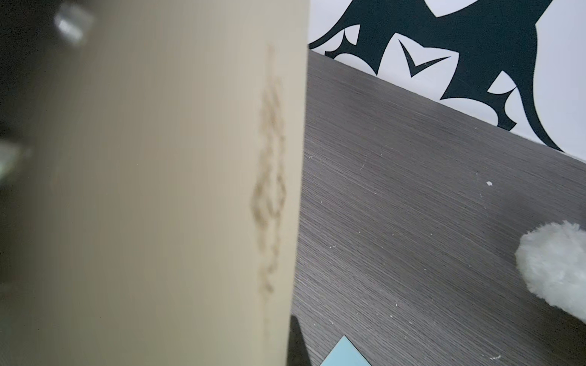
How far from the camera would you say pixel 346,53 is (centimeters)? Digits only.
52.4
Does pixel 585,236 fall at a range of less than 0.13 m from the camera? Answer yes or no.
no
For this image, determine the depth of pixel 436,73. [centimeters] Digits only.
44.8
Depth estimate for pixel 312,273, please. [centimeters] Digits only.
32.8
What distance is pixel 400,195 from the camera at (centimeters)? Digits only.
37.3
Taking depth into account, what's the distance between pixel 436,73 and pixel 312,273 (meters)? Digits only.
0.384
